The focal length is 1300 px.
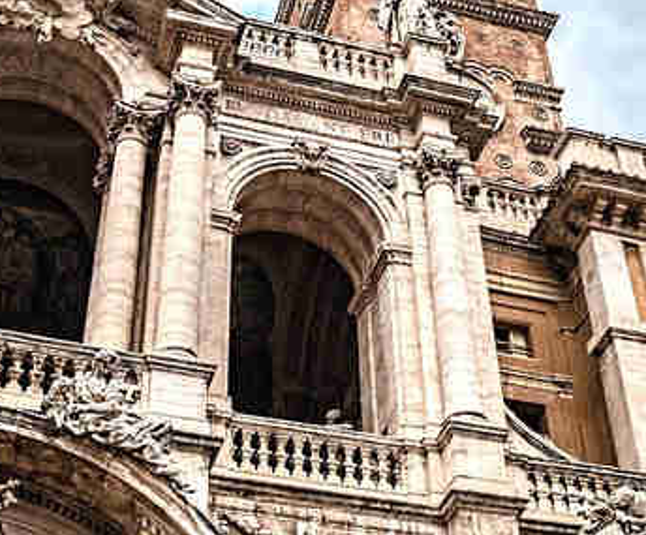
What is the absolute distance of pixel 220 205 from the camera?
18.4 meters

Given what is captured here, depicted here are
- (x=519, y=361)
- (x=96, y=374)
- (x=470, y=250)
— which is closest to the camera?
(x=96, y=374)

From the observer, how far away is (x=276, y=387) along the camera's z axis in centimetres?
2209

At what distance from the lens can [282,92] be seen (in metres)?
20.1

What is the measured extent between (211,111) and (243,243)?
145 inches

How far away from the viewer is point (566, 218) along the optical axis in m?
24.1

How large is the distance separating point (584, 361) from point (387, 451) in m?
7.51

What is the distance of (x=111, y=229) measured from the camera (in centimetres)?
1730

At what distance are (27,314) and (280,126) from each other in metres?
5.12

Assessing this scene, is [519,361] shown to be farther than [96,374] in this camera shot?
Yes

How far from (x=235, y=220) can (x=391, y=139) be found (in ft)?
10.7

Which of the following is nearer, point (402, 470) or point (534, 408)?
point (402, 470)

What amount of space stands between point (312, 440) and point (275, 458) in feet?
1.79

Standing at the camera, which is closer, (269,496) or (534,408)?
(269,496)

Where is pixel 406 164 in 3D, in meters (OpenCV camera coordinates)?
(1.26, -1.58, 19.98)

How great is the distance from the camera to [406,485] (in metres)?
16.4

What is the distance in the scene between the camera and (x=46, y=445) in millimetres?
13645

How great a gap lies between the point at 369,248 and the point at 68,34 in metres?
5.52

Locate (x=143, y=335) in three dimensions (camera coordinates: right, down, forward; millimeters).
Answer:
(-2325, 880, 16735)

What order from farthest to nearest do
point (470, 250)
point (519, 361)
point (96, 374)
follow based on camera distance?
point (519, 361) > point (470, 250) > point (96, 374)

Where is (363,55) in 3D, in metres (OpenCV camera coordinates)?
(0.66, -3.50, 21.46)

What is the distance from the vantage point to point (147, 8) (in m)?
19.5

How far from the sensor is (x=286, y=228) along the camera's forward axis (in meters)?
20.2
